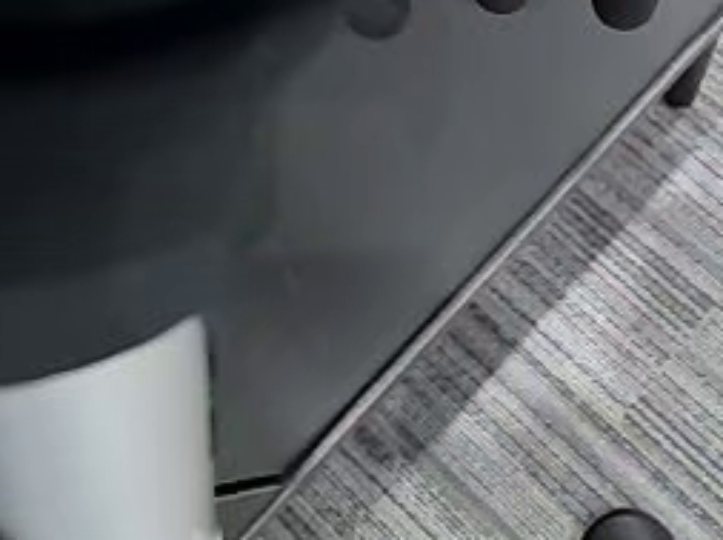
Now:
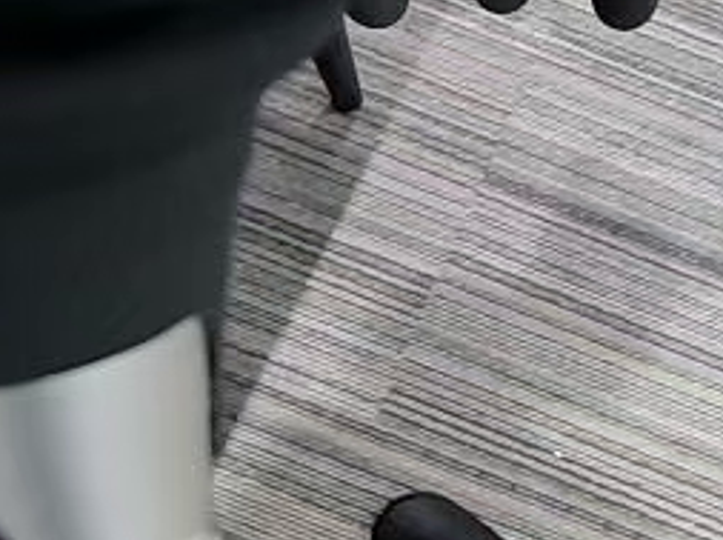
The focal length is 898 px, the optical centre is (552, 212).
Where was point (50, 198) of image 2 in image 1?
on the gripper
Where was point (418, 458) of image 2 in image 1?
[648, 476]
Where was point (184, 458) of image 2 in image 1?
on the gripper
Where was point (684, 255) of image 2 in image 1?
out of view
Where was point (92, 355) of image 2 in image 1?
on the gripper
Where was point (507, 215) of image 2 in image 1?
out of view
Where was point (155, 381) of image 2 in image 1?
on the gripper
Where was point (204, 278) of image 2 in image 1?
on the gripper
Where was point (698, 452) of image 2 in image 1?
out of view
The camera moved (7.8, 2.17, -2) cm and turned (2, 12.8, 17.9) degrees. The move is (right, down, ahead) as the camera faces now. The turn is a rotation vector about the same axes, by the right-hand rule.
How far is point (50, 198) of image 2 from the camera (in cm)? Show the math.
Match in image 1: it moves with the camera, so can't triangulate
Depth ≈ 6.0 cm
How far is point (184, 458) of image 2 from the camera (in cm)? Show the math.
Match in image 1: it moves with the camera, so can't triangulate
Depth ≈ 8.1 cm
